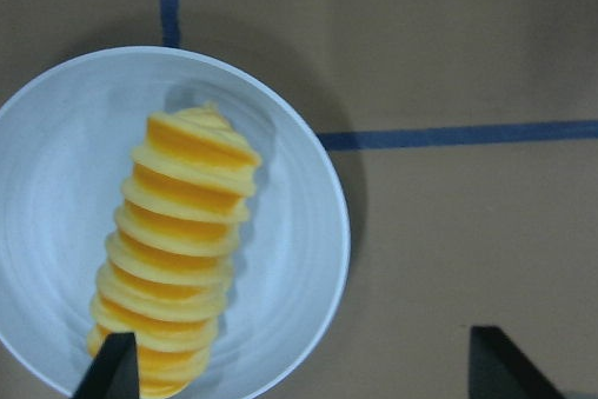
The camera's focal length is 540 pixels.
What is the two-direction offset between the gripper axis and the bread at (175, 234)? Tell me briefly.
The move is 2.0 in left and 0.4 in up.
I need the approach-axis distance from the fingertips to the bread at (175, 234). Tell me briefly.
Roughly 3.7 in ahead of the tips.
